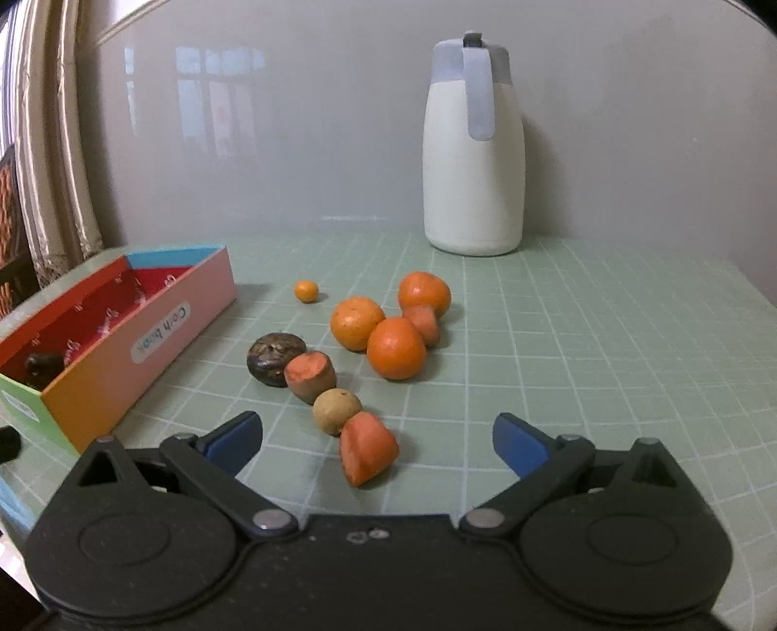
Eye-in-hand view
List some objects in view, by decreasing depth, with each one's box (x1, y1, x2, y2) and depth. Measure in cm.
1. white thermos jug: [422, 32, 525, 256]; 36.2 cm
2. orange carrot chunk: [402, 305, 440, 348]; 25.1 cm
3. dark brown object: [247, 332, 307, 387]; 23.0 cm
4. orange carrot chunk: [284, 351, 337, 405]; 20.7 cm
5. colorful cardboard box: [0, 247, 236, 452]; 19.9 cm
6. small brown potato: [313, 388, 362, 436]; 18.5 cm
7. orange carrot chunk: [340, 411, 399, 487]; 15.9 cm

